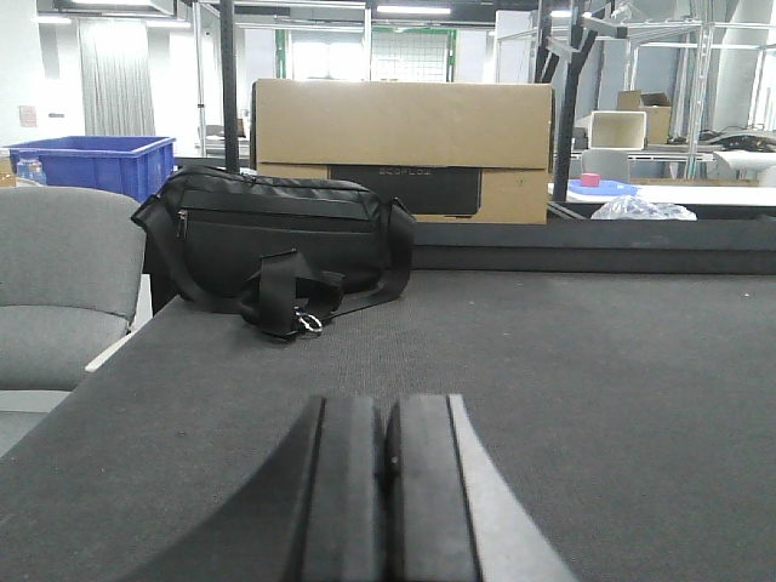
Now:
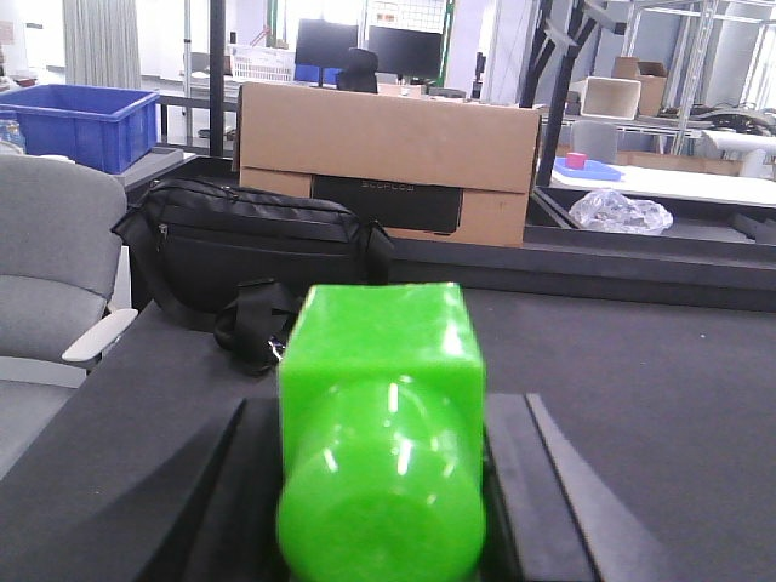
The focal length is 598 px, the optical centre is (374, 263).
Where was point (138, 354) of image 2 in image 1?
[162, 332]
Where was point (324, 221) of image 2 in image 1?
[343, 199]
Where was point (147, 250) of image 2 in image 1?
[167, 237]
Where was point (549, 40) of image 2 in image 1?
[552, 54]
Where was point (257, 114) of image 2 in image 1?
[271, 109]
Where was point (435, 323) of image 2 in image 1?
moved
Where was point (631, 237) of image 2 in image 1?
[658, 221]
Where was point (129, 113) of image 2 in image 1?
[146, 151]
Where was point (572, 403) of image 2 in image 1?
[618, 349]
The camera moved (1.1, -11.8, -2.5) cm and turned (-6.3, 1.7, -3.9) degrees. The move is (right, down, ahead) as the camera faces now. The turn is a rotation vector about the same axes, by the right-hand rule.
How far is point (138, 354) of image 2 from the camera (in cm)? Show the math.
Same point in image 1: (162, 332)
Lens distortion: small
Corrected for the turn = (162, 332) rotated by (6.3, -1.7, 3.9) degrees = (141, 251)
Disparity in y = 251 - 354 = -103 px
Pixels from centre = 251 - 263 = -12 px
Depth = (focal length * move down - pixels from centre * move ahead) / disparity = (598 * (-11.8) - (-12) * (-2.5)) / (-103) = (-7056.4 - 30) / (-103) = -7086.4 / (-103) = 68.8 cm
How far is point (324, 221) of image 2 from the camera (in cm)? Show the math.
Same point in image 1: (343, 199)
Lens distortion: small
Corrected for the turn = (343, 199) rotated by (6.3, -1.7, 3.9) degrees = (331, 129)
Disparity in y = 129 - 221 = -92 px
Pixels from centre = 129 - 263 = -134 px
Depth = (focal length * move down - pixels from centre * move ahead) / disparity = (598 * (-11.8) - (-134) * (-2.5)) / (-92) = (-7056.4 - 335) / (-92) = -7391.4 / (-92) = 80.3 cm
